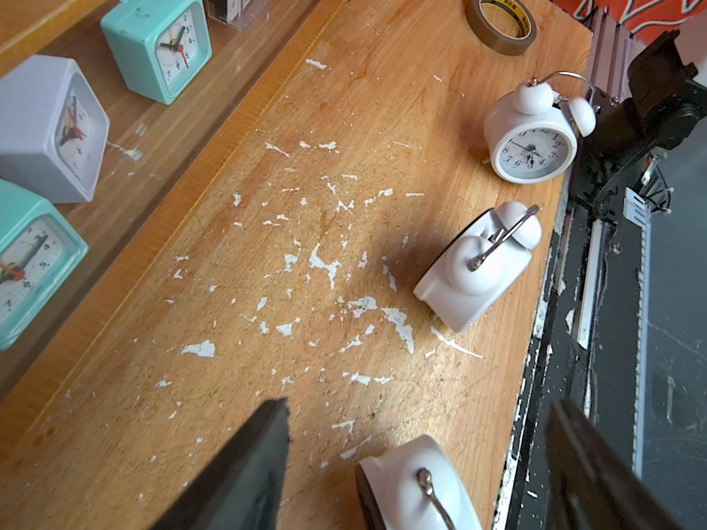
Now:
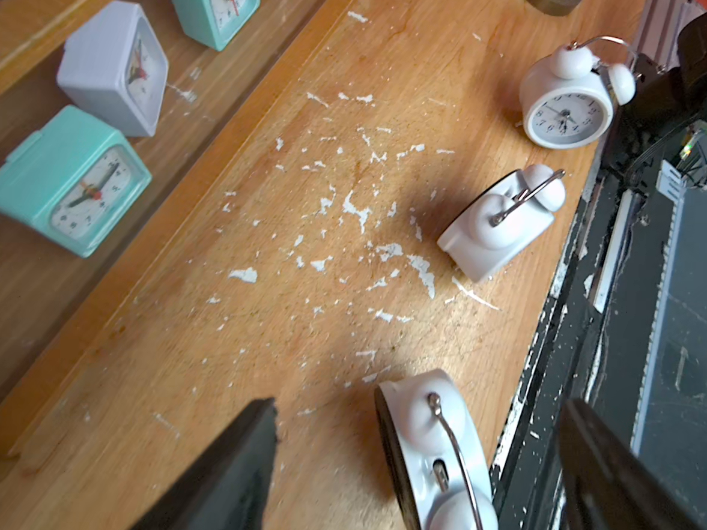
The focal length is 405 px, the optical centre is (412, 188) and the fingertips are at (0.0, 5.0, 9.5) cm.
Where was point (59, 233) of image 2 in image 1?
out of view
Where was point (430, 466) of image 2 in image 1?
out of view
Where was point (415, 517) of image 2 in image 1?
out of view
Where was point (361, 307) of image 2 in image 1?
[334, 372]
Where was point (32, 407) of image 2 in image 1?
out of view
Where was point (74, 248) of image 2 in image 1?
out of view
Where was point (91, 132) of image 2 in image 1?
[11, 202]
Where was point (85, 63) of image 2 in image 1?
[7, 126]
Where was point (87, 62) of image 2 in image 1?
[10, 124]
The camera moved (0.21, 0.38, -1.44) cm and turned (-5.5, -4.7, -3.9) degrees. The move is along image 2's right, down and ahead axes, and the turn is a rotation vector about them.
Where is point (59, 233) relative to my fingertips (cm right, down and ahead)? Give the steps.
Match in image 1: out of view, so can't triangulate
Estimated depth ~ 21.1 cm
Right of the camera ~ -18.5 cm
Down from the camera ~ 2.2 cm
From the fingertips = (right, down, depth) - fingertips = (-18.5, 2.2, 21.1) - (0.0, 5.0, 9.5) = (-18.5, -2.8, 11.6) cm
Is that point where the fingertips would close? no
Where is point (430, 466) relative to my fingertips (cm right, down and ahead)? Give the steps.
Match in image 1: out of view, so can't triangulate
Estimated depth ~ 21.0 cm
Right of the camera ~ 0.9 cm
Down from the camera ~ 13.6 cm
From the fingertips = (right, down, depth) - fingertips = (0.9, 13.6, 21.0) - (0.0, 5.0, 9.5) = (0.9, 8.6, 11.5) cm
Is that point where the fingertips would close? no
